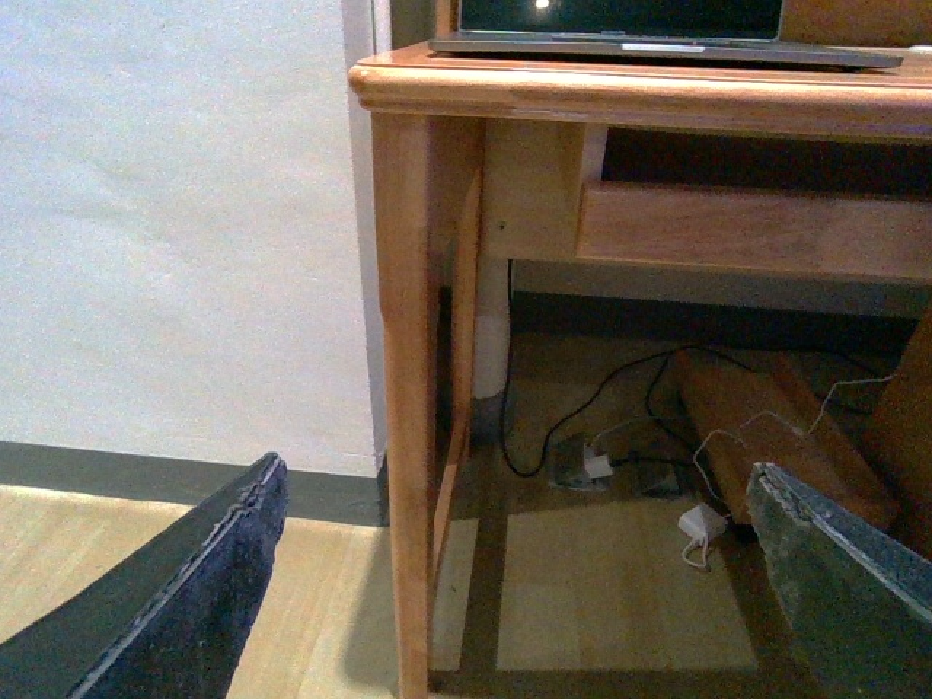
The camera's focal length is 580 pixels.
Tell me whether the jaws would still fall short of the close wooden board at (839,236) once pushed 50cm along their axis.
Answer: no
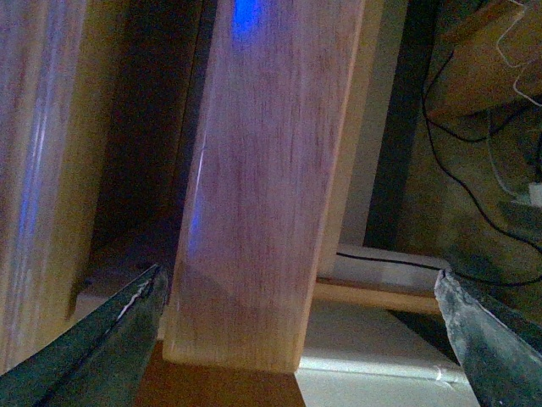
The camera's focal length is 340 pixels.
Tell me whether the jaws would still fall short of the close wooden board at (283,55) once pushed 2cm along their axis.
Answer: yes
